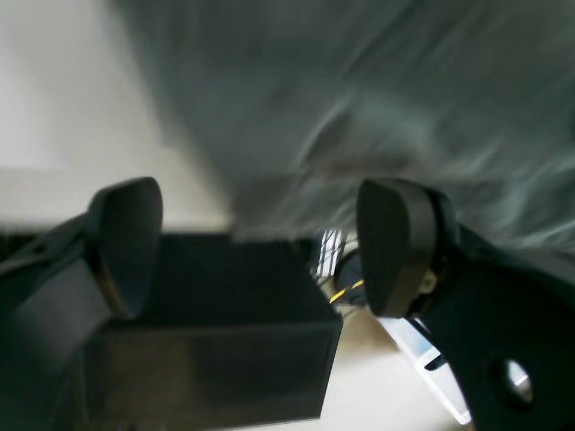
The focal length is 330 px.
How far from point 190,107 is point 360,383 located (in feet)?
4.744

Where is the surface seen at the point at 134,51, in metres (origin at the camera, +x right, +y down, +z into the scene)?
(-0.051, -0.055, 0.106)

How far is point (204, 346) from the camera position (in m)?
0.499

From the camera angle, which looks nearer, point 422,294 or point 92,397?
point 422,294

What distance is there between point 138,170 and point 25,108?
0.040 m

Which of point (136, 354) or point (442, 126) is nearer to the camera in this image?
point (442, 126)

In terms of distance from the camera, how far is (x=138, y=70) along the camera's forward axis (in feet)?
0.355

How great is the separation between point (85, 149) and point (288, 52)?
3.18 inches

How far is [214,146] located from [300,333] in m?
0.465

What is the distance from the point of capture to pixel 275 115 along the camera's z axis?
0.123 m

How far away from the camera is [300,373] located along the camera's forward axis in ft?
1.843

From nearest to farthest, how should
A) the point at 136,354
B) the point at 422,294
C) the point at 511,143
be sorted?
the point at 422,294
the point at 511,143
the point at 136,354

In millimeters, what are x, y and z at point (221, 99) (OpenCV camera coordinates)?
(-24, -42, 117)

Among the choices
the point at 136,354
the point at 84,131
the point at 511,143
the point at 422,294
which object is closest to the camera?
the point at 422,294

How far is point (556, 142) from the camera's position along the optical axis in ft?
0.517

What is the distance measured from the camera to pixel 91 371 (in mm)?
469

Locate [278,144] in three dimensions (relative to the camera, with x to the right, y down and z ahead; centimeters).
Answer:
(-0.4, -2.7, 12.6)

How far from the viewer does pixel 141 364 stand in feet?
1.590

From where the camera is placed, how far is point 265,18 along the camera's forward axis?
110mm

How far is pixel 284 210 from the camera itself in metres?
0.140

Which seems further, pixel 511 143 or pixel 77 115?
pixel 511 143

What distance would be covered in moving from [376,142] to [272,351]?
47.2 cm

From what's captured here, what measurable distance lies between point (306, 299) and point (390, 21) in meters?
0.518
